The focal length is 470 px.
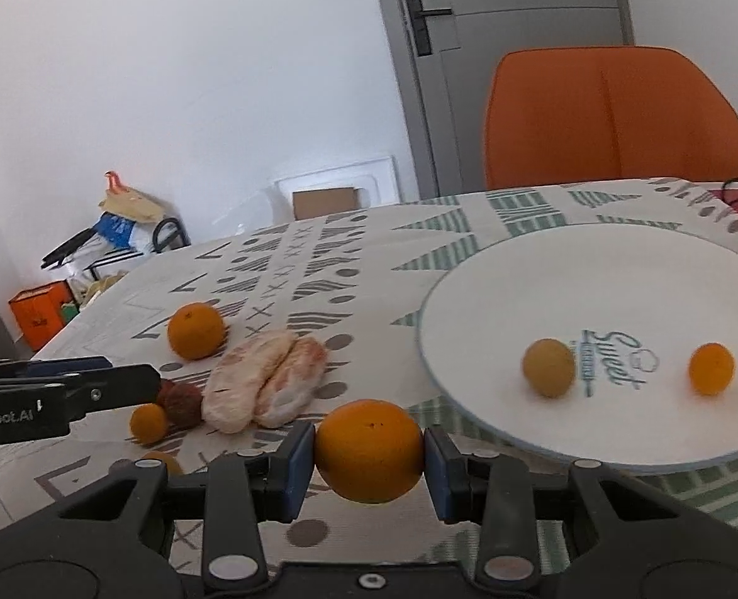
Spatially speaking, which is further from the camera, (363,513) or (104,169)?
(104,169)

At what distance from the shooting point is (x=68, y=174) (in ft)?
5.94

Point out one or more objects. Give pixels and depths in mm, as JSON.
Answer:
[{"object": "white plate", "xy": [485, 308], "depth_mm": 260}, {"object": "orange", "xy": [369, 450], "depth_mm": 120}]

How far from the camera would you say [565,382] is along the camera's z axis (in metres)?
0.20

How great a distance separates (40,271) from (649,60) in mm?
2689

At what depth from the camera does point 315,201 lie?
1735 millimetres

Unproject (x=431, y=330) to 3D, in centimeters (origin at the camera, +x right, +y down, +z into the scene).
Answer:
(3.0, 1.5, 22.7)

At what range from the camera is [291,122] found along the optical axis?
164.4 cm

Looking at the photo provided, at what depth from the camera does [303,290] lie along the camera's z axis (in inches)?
14.29

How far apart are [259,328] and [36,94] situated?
2189 mm

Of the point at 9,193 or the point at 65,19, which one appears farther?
the point at 9,193

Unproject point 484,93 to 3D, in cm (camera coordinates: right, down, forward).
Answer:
(40.1, -72.4, 149.9)

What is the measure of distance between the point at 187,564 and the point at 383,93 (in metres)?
1.63

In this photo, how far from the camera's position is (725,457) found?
0.383 ft

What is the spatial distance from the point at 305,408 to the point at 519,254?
160mm

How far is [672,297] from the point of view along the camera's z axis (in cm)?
23.9

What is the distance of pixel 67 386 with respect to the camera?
0.518 ft

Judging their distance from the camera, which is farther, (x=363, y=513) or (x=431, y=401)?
(x=431, y=401)
